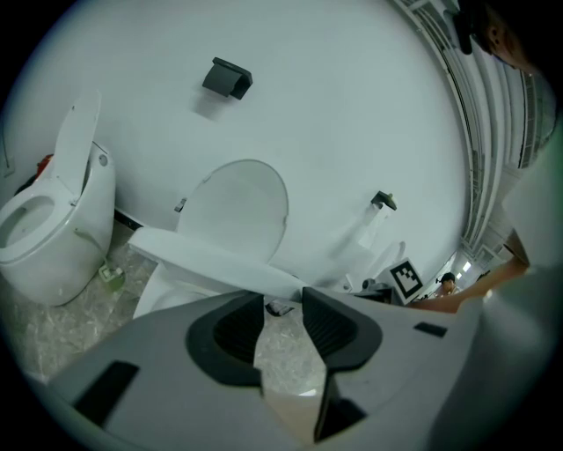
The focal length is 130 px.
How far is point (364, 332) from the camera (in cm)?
4.1
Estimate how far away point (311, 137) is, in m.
0.574
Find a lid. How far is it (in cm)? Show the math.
Pixel: (237, 210)
Edges: (196, 188), (285, 221)
Span in the image = √((285 − 196)² + (221 − 188)²) = 95 px
True span ≈ 30.5 cm
Depth = focal length × true span ÷ span in the image = 130 × 30.5 ÷ 95 = 41.7 cm
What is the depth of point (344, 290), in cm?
87.8
